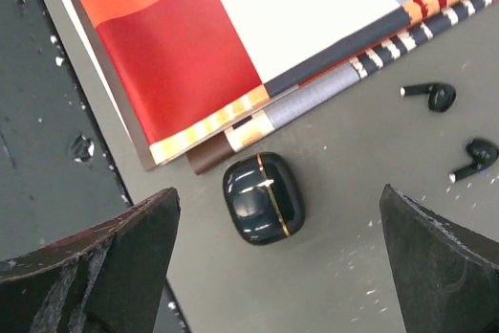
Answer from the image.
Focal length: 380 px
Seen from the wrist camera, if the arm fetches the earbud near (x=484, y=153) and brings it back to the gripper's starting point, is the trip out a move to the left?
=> no
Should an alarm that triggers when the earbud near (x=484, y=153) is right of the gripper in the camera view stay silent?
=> no
